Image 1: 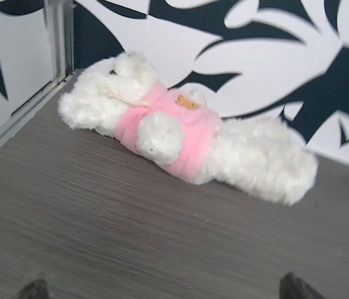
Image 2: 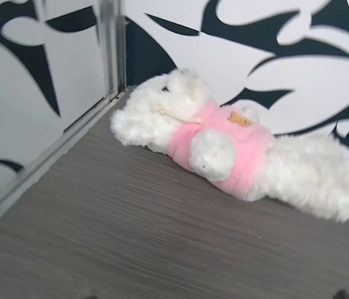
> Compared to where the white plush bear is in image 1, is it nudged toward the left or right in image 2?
Right.
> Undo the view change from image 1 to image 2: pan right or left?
Right.
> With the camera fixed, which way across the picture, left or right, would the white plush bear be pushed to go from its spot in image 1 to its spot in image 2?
Right.
